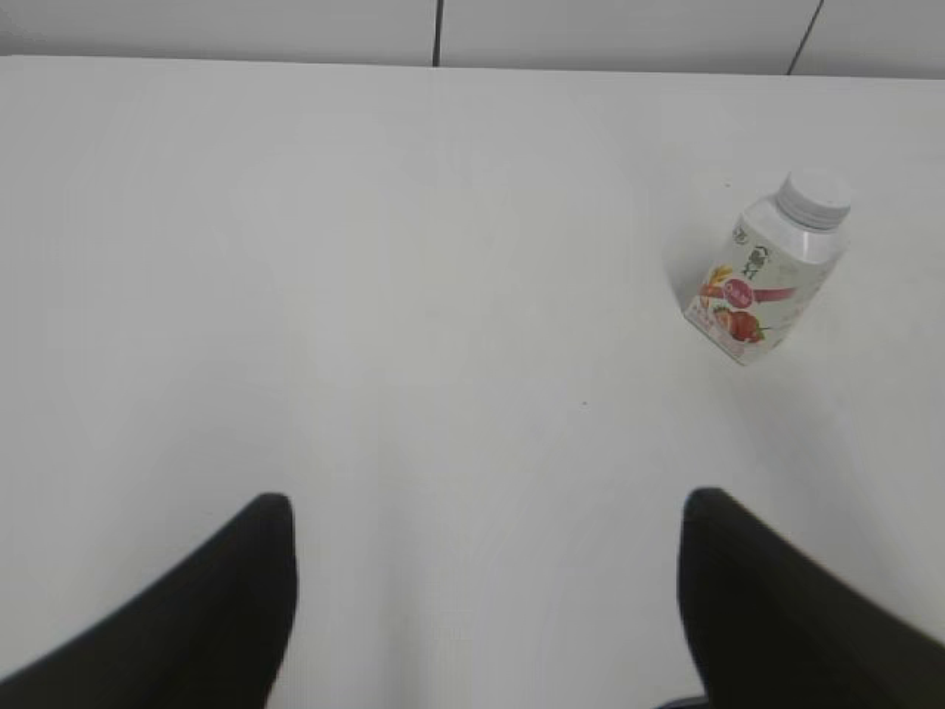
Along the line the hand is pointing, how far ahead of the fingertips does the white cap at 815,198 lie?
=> 31.3 cm
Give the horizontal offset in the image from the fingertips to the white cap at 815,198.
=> 18.8 cm to the right
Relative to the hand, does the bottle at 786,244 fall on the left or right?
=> right
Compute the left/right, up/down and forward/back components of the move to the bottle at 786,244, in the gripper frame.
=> 17.7 cm to the right / 3.0 cm down / 31.6 cm forward
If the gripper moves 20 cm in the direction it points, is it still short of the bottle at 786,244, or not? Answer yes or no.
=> yes
